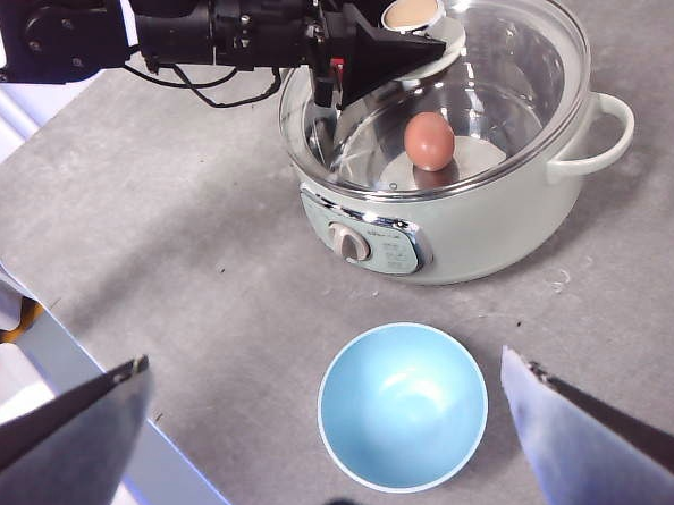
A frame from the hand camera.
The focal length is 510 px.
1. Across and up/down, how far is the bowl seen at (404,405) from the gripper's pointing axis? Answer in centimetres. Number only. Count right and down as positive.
(5.6, 17.1)
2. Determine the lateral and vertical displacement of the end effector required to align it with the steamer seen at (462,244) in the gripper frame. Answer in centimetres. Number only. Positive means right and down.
(9.7, 4.7)
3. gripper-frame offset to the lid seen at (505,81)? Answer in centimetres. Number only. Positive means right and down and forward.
(15.2, -6.5, 36.6)
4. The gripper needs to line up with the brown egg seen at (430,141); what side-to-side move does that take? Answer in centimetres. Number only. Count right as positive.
8.3
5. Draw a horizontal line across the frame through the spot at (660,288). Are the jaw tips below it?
yes
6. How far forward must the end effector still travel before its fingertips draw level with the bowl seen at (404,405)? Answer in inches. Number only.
8.7
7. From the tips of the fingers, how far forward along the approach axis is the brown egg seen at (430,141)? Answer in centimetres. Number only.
32.9
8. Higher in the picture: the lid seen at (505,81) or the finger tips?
the lid seen at (505,81)
